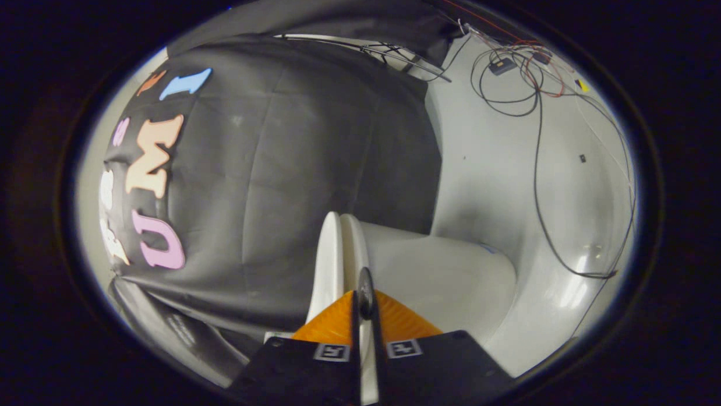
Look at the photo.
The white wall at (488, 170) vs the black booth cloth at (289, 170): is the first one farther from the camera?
no
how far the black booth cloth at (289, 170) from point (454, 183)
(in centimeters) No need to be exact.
45
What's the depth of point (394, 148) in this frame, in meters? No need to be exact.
0.53
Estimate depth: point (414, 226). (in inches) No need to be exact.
21
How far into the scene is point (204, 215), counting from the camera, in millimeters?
477
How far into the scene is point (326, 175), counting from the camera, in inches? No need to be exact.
21
